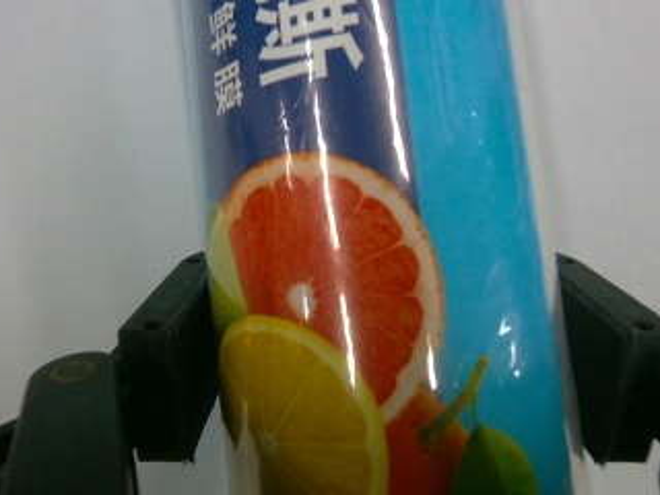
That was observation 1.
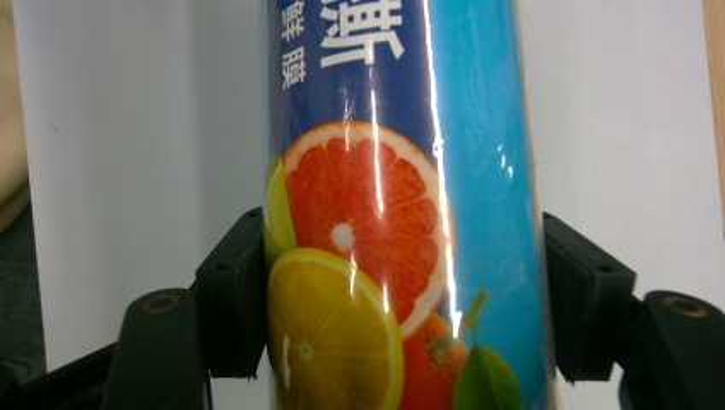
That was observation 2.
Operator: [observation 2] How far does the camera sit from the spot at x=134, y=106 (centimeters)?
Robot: 20
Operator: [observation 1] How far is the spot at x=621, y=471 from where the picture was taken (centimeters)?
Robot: 9
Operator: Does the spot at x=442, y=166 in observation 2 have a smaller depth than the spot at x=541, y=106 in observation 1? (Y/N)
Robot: Y
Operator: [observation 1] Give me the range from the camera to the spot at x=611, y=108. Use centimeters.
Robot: 12
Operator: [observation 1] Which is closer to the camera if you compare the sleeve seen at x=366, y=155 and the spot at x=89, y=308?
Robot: sleeve seen at x=366, y=155
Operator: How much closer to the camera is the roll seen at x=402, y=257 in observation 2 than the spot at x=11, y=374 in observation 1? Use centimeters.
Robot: 4
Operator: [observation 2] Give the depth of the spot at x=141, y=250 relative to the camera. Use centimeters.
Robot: 20
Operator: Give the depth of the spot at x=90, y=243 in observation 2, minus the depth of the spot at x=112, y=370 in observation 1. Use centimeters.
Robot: 13
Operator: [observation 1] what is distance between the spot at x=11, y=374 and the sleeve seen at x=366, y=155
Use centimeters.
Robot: 10
